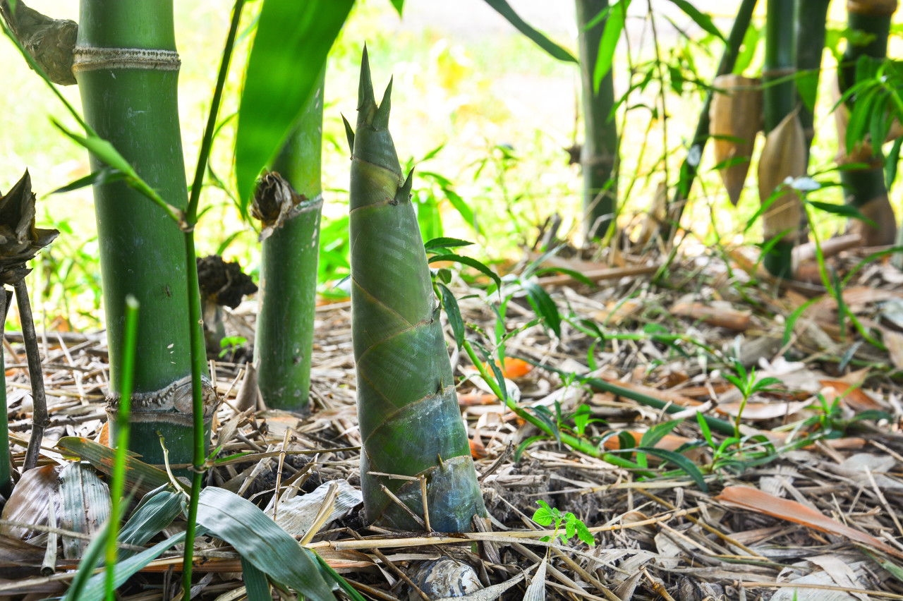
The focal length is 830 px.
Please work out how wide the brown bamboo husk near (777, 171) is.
81 mm
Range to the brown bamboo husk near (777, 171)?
1457 mm
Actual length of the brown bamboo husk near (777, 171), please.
214 mm
